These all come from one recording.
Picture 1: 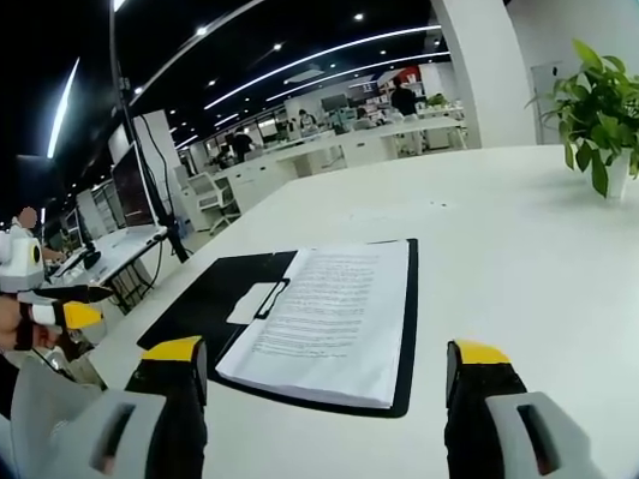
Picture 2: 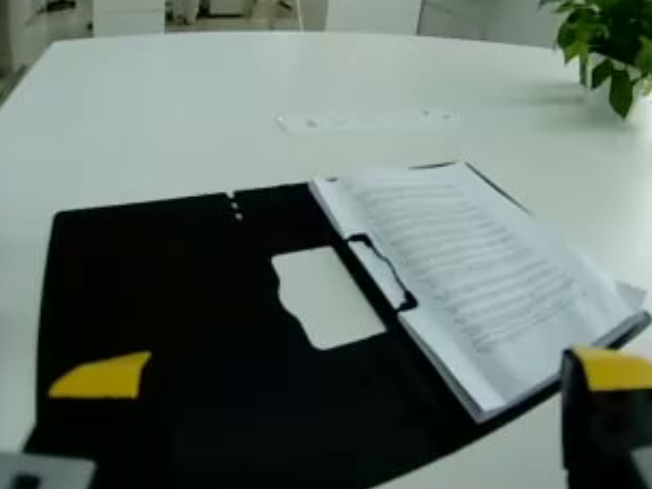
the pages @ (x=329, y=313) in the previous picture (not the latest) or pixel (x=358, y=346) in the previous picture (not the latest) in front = pixel (x=358, y=346) in the previous picture (not the latest)
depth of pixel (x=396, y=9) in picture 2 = 280.6 cm
